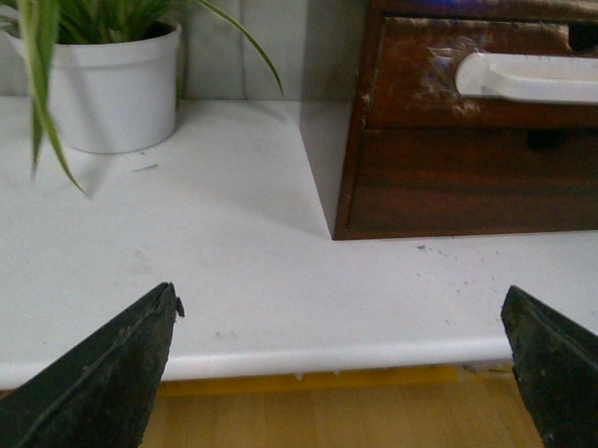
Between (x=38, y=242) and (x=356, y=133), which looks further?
(x=38, y=242)

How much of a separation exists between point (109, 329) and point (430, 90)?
0.279m

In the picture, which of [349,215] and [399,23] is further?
[349,215]

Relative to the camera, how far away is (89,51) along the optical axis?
0.386 meters

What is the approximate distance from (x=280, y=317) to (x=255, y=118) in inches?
14.93

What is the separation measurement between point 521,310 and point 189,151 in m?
0.472

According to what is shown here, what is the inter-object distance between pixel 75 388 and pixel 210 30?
0.587m

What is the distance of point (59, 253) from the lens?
345mm

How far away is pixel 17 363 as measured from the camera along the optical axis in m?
0.261

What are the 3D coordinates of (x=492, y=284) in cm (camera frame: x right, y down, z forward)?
(17.0, 5.4, 34.5)

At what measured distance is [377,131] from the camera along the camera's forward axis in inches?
12.02

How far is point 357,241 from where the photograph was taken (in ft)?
1.247

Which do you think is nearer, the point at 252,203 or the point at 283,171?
the point at 252,203

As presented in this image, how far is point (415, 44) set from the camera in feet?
0.886

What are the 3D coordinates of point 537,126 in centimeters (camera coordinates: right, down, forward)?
(19.5, -8.0, 32.1)

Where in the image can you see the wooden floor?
(328, 424)

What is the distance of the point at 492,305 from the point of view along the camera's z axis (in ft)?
1.072

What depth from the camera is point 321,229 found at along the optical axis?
0.392 meters
